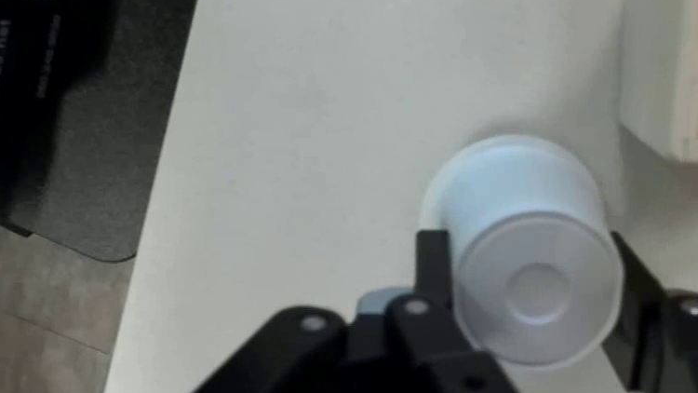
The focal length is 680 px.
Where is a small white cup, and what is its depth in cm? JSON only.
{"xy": [516, 203], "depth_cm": 14.5}
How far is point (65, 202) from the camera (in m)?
0.252
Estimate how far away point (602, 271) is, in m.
0.144
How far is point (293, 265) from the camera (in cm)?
20.2
